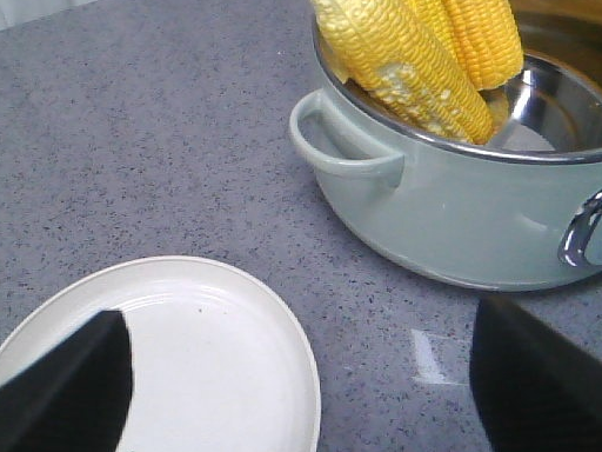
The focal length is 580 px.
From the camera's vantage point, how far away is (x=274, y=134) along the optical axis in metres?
0.498

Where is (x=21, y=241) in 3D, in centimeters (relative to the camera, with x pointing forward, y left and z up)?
(43.8, 20.8, -1.2)

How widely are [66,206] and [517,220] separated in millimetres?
334

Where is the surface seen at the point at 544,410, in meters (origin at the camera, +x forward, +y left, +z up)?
(0.085, -0.035, -0.026)

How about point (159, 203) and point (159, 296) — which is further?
point (159, 203)

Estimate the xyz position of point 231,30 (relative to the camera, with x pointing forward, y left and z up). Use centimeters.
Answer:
(59.9, 7.3, 20.5)

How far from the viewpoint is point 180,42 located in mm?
590

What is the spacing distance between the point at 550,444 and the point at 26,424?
70 mm

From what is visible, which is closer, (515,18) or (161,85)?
(515,18)

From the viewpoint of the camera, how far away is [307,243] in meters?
0.425

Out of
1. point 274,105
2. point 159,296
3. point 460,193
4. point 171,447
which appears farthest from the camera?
point 274,105

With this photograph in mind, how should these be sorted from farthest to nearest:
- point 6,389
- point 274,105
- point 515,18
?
1. point 274,105
2. point 515,18
3. point 6,389

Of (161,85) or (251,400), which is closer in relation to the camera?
(251,400)

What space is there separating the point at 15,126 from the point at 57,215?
0.414ft

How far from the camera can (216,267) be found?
1.254 ft

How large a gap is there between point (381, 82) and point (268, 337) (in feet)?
0.549

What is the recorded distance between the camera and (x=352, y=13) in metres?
0.284

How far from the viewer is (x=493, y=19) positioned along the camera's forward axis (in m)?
0.387

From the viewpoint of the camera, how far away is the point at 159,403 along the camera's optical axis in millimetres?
350

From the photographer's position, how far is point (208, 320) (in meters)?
0.379

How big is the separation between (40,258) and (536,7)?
0.410 m

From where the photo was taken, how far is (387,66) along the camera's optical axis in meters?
0.307

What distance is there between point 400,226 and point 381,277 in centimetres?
6.7
